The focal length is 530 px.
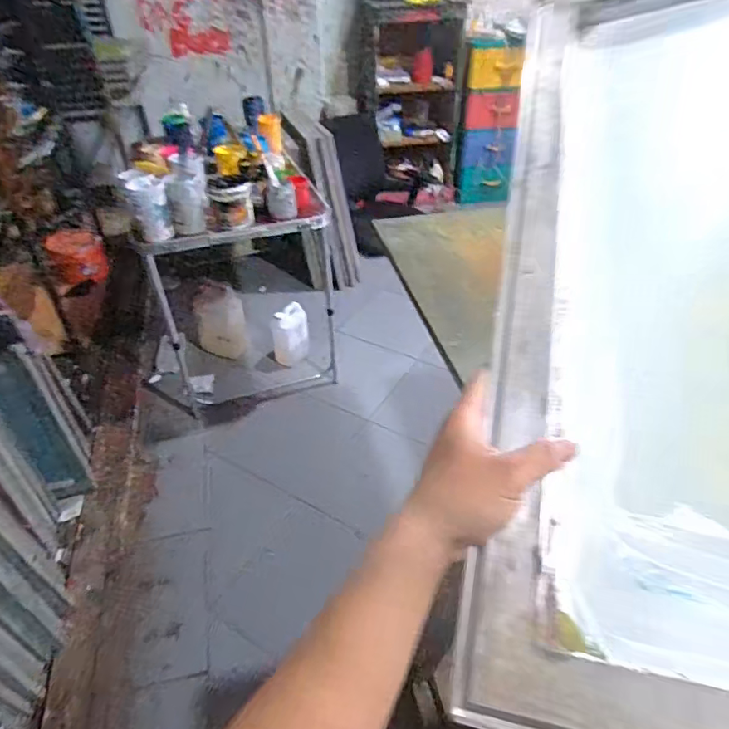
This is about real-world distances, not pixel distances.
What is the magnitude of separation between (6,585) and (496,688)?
111.5 cm

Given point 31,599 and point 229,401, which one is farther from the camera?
point 229,401

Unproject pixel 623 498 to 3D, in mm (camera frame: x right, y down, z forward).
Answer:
(149, 77, 302)

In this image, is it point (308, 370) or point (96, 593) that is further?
point (308, 370)

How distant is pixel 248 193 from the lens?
154.2 cm

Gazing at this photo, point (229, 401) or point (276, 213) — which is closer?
point (276, 213)

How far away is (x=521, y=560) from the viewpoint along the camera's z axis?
0.912 ft

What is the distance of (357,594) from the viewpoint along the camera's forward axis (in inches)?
10.94

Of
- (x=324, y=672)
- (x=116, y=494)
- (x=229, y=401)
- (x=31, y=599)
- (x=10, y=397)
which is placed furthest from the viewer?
(x=229, y=401)

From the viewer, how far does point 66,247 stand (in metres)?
2.417

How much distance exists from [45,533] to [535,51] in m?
1.520

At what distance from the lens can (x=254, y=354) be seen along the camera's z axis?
215.5 cm

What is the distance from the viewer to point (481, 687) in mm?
256

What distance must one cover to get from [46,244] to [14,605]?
1759 millimetres

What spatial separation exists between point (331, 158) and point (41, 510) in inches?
66.38

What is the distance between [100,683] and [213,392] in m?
1.042

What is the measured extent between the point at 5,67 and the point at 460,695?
1976 mm

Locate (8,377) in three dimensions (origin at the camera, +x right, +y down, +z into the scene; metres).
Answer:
(-0.899, 0.033, 1.330)

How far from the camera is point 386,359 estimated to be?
6.480 ft

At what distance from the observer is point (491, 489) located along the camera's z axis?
0.281 meters

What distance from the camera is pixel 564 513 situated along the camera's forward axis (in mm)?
307

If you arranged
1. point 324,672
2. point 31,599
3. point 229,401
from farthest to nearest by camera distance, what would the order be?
1. point 229,401
2. point 31,599
3. point 324,672

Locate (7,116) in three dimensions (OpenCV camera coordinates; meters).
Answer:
(-0.975, -0.676, 1.436)
